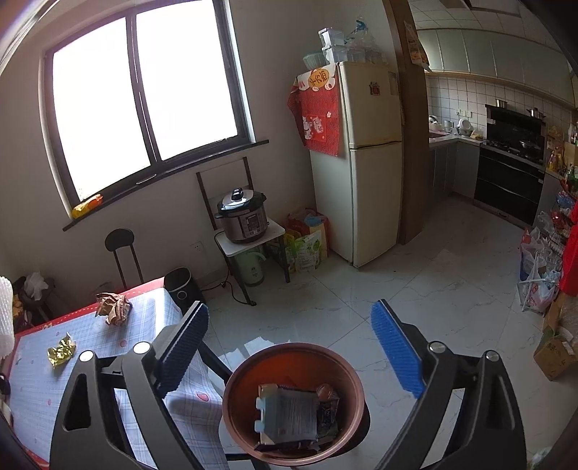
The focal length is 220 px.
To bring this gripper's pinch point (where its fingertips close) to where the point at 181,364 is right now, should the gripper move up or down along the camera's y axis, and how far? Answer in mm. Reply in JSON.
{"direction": "down", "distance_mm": 18}

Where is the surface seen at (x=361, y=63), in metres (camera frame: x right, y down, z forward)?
(0.407, -0.969, 0.881)

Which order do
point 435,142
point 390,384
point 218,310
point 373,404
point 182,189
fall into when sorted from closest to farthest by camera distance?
point 373,404
point 390,384
point 182,189
point 218,310
point 435,142

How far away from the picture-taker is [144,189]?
1182mm

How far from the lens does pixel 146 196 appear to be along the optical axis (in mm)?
1208

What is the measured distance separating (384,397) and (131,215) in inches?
70.32

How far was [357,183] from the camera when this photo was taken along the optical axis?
122.5cm

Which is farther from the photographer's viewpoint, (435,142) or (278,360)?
(435,142)

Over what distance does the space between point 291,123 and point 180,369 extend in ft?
5.55

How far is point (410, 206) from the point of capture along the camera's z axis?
5.080ft

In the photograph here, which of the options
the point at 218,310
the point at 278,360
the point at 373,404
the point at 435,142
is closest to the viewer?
the point at 278,360

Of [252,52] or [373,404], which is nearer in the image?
[373,404]

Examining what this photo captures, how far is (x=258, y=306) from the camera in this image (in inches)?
57.37

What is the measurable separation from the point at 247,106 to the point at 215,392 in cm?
157.6

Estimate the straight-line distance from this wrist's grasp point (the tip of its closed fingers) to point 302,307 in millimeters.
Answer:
1329

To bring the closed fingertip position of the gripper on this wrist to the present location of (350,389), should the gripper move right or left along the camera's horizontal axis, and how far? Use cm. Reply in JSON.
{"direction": "right", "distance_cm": 12.1}

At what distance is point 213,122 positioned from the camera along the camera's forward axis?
4.561ft

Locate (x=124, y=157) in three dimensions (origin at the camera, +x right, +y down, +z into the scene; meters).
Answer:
(-1.114, -0.567, 1.139)

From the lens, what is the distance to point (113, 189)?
1.15 meters

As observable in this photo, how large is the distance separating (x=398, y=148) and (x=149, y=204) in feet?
5.54

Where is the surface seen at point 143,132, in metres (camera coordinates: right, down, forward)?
(-0.963, -0.723, 1.133)

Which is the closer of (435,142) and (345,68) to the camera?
(345,68)

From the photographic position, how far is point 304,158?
1672 millimetres

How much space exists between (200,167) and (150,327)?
3.736 ft

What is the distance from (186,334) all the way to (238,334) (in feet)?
4.36

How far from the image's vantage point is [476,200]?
2.00 m

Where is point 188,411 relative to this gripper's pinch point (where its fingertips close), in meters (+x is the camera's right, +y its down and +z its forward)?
(-0.180, 0.270, 0.152)
